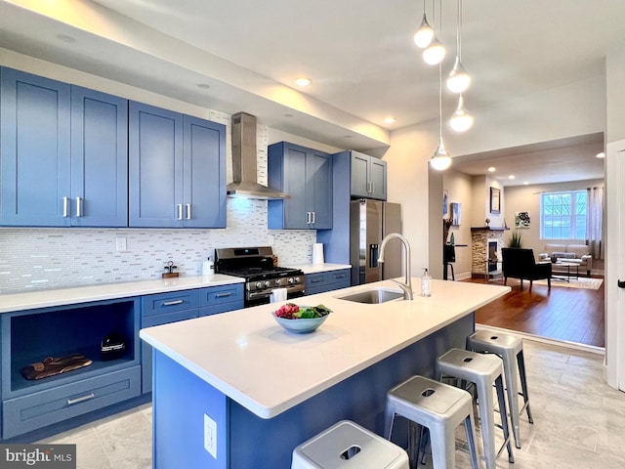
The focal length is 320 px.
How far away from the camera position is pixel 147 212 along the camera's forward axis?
110 inches

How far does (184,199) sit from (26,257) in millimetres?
1213

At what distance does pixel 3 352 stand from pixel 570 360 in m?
4.76

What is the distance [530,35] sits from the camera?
8.38 feet

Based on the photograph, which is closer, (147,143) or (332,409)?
(332,409)

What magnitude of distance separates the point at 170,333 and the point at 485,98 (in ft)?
13.2

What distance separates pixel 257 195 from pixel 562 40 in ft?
9.82

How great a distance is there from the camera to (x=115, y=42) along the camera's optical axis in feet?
7.43

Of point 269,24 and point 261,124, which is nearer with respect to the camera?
point 269,24

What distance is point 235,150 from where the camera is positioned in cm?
367

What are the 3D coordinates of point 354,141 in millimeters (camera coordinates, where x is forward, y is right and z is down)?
(4684, 612, -1344)

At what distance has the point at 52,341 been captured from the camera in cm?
247

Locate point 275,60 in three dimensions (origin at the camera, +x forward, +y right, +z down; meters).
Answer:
(2.91, -0.33, -1.56)

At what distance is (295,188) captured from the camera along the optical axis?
160 inches

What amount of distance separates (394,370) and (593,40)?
309cm

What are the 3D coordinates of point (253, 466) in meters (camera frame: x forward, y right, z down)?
(1.13, -0.21, 0.81)

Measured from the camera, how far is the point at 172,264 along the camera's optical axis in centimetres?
321

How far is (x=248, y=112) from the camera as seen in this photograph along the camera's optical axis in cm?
363

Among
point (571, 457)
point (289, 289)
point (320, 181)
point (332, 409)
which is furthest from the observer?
point (320, 181)

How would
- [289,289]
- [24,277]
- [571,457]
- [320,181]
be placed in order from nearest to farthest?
1. [571,457]
2. [24,277]
3. [289,289]
4. [320,181]

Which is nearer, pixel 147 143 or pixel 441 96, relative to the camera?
pixel 147 143

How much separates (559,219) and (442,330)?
1031cm

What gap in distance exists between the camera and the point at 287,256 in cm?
436
